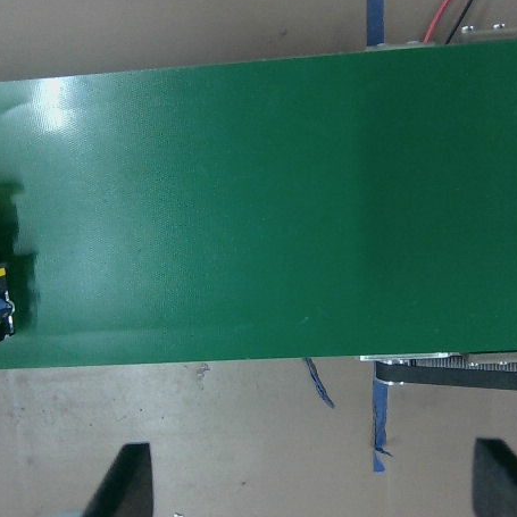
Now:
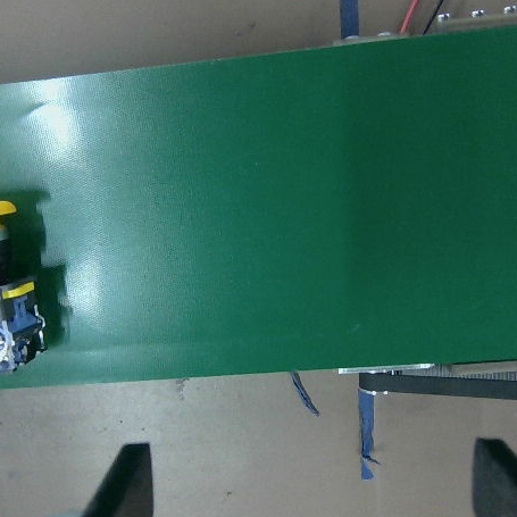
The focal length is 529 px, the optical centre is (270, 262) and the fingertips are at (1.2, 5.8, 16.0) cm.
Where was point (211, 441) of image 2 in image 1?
[229, 431]
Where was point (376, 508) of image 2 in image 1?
[386, 501]
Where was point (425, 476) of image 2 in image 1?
[436, 470]
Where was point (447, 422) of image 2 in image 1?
[457, 416]
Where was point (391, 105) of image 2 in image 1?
[410, 110]
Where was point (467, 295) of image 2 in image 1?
[478, 288]
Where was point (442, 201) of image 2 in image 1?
[452, 201]
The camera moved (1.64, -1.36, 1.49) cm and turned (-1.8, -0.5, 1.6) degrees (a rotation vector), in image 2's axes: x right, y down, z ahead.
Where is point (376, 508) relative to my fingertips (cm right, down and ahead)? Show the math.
In image 1: (386, 501)
Lens distortion: small
Corrected for the turn = (386, 501) rotated by (1.8, 0.5, -1.6) degrees = (396, 478)
Shift in y = 478 - 508 = -30 px
Pixels from centre = 478 - 262 = 216 px
Depth = (focal length · move down - pixels from centre · move ahead) / shift = (529 · (-1.36) - 216 · 1.49) / (-30) = (-719.44 - 321.84) / (-30) = -1041.28 / (-30) = 34.7 cm
Right of the camera = (x - centre x) · depth / focal length = (376 - 270) · 34.7 / 529 = 7.0 cm
Down from the camera = (y - centre y) · depth / focal length = (508 - 262) · 34.7 / 529 = 16.1 cm
From the fingertips = (right, down, depth) - fingertips = (7.0, 16.1, 34.7) - (1.2, 5.8, 16.0) = (5.8, 10.3, 18.7) cm
Between the fingers? no
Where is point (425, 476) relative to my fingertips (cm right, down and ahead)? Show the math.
In image 1: (436, 470)
Lens distortion: small
Corrected for the turn = (436, 470) rotated by (1.8, 0.5, -1.6) degrees = (445, 447)
Shift in y = 447 - 476 = -29 px
Pixels from centre = 447 - 262 = 185 px
Depth = (focal length · move down - pixels from centre · move ahead) / shift = (529 · (-1.36) - 185 · 1.49) / (-29) = (-719.44 - 275.65) / (-29) = -995.09 / (-29) = 34.3 cm
Right of the camera = (x - centre x) · depth / focal length = (425 - 270) · 34.3 / 529 = 10.1 cm
Down from the camera = (y - centre y) · depth / focal length = (476 - 262) · 34.3 / 529 = 13.9 cm
From the fingertips = (right, down, depth) - fingertips = (10.1, 13.9, 34.3) - (1.2, 5.8, 16.0) = (8.9, 8.1, 18.3) cm
Between the fingers? no
